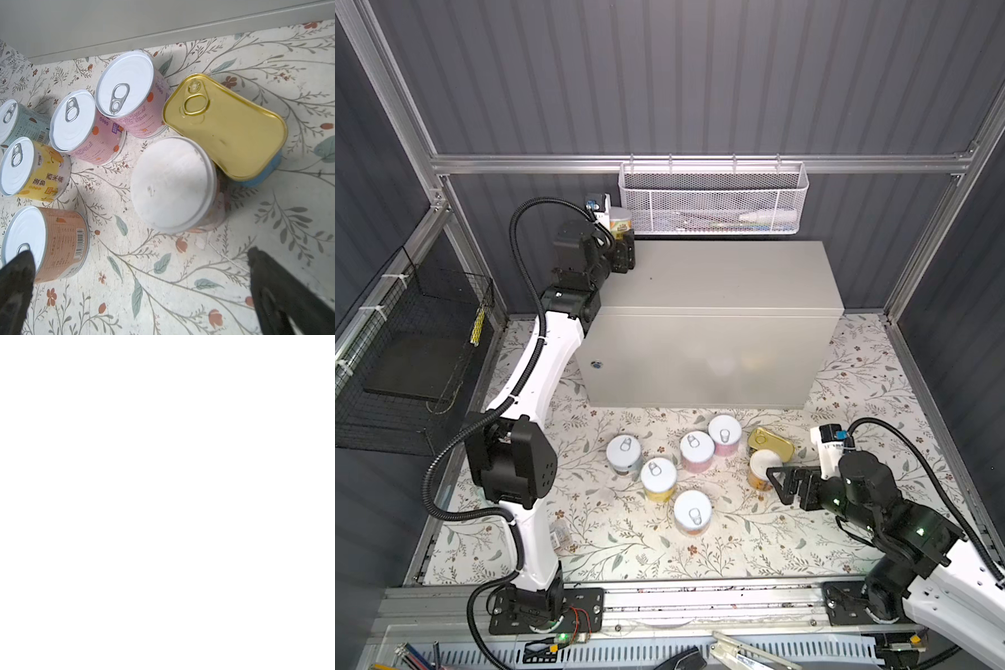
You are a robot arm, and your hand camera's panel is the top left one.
Could you work out how far sideways the hand must move to line up with the plain white lid seen at (x=174, y=185), in centimetres?
=> 2.4 cm right, approximately.
Work out how far the plain white lid seen at (x=174, y=185) is from the camera's viewpoint. I need it in centimetres.
=> Somewhere near 15.3 cm.
